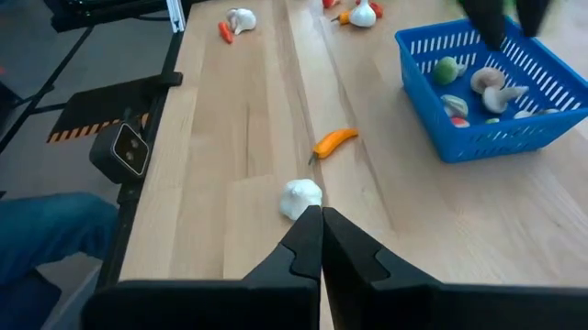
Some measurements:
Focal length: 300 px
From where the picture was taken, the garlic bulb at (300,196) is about 24.1 centimeters away.
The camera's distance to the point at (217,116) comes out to 35.8 centimeters.
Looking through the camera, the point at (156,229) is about 27.2 centimeters away.
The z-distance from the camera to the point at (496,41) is 21.5 centimeters.
